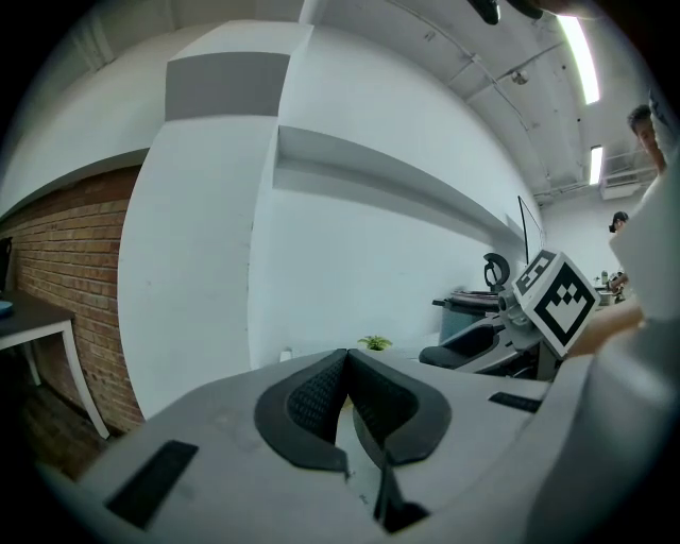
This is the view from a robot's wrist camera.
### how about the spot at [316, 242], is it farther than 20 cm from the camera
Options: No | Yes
Yes

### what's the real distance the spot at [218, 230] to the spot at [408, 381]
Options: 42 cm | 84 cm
42 cm

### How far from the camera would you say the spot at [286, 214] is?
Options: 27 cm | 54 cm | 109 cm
54 cm

